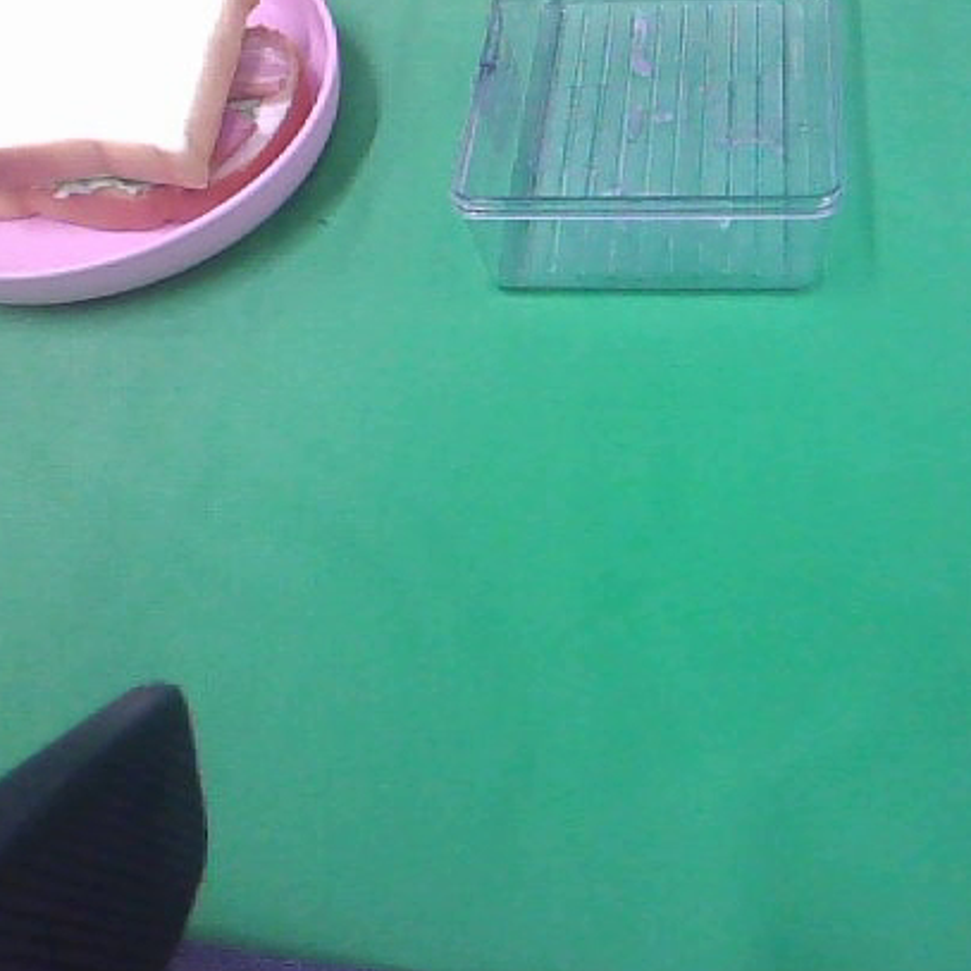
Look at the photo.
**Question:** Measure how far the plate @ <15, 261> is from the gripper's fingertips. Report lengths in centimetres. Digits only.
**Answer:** 41.4

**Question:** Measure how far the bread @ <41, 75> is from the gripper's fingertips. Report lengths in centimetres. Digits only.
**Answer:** 44.7

